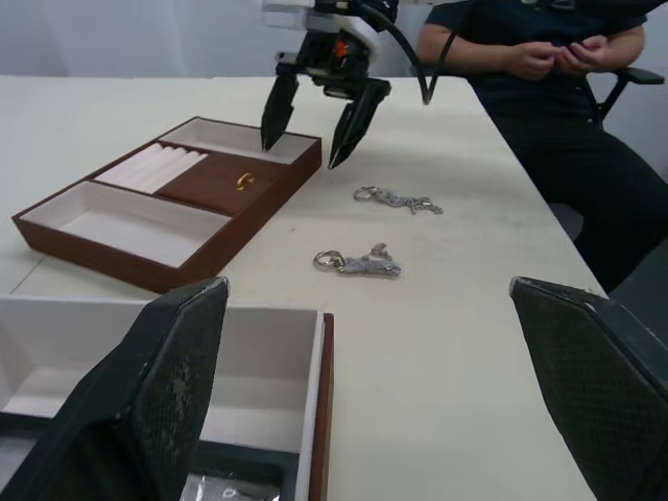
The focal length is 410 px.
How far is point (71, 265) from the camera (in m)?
0.30
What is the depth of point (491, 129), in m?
0.49
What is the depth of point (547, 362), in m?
0.09
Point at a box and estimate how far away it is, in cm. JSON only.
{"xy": [165, 214], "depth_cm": 31.9}
